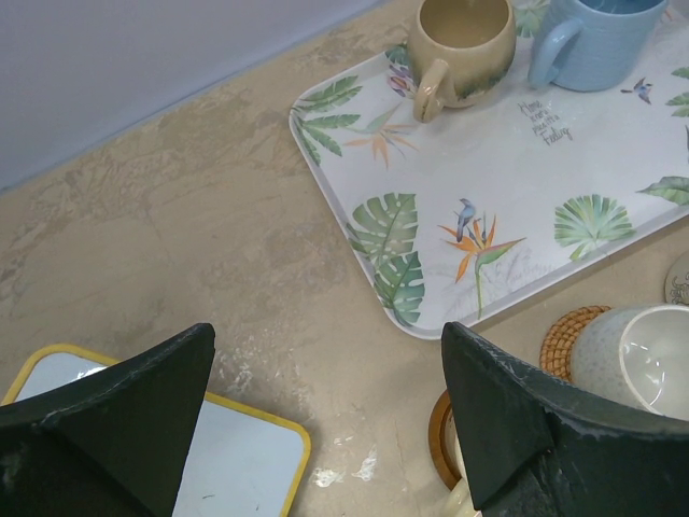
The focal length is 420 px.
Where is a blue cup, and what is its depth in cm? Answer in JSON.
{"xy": [589, 42], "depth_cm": 38.5}
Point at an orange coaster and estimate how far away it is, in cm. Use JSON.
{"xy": [556, 349], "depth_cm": 35.7}
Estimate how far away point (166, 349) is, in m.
0.113
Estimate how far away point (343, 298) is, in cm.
40.0
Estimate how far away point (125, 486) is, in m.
0.088
